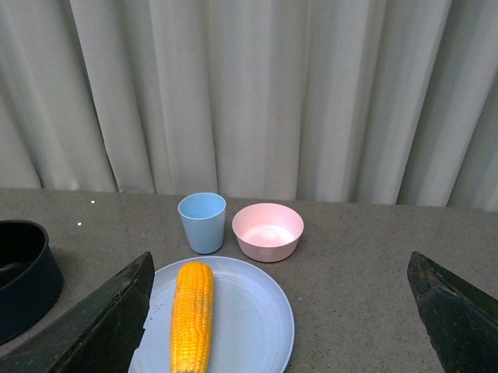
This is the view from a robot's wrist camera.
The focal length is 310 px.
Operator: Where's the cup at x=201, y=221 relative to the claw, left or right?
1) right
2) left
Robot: 2
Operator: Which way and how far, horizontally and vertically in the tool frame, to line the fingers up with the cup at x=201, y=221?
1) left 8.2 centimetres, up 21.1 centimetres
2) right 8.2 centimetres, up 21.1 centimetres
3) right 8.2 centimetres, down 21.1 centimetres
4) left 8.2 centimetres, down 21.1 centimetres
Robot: 4
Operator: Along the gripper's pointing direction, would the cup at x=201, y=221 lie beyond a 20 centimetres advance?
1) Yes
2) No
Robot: 1
